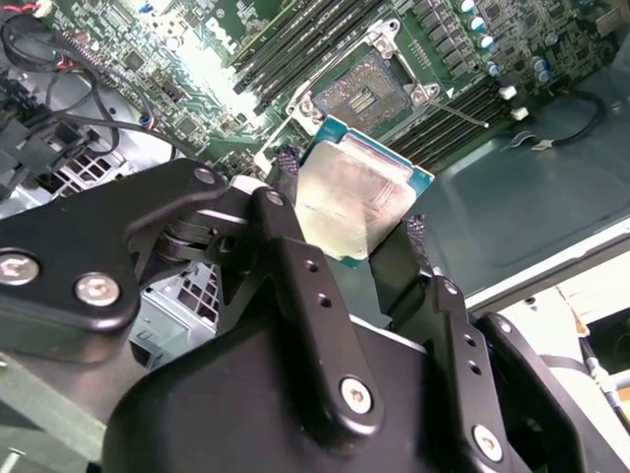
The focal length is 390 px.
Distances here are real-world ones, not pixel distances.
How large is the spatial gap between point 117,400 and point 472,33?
0.302 meters

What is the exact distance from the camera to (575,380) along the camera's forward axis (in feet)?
1.107

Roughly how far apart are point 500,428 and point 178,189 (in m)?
0.085

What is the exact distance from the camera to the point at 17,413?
0.061 m

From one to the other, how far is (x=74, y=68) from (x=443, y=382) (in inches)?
12.98

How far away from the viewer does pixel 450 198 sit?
0.304 metres

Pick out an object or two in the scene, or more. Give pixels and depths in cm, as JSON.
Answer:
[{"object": "cpu", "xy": [359, 192], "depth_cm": 13.9}]

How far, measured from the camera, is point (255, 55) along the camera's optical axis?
11.00 inches

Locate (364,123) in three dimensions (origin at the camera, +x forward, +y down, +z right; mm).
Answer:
(308, -87, 40)

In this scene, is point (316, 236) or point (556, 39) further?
point (556, 39)

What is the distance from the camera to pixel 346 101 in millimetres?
298

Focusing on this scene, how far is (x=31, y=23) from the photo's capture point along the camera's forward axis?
274mm

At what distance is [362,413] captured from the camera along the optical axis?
0.061 meters

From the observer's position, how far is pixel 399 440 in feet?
0.220

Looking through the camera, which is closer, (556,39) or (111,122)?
(556,39)

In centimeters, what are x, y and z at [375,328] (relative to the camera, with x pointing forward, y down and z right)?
(9.2, 2.2, 1.5)

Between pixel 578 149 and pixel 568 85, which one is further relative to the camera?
pixel 568 85

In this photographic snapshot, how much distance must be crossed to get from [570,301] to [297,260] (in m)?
0.466
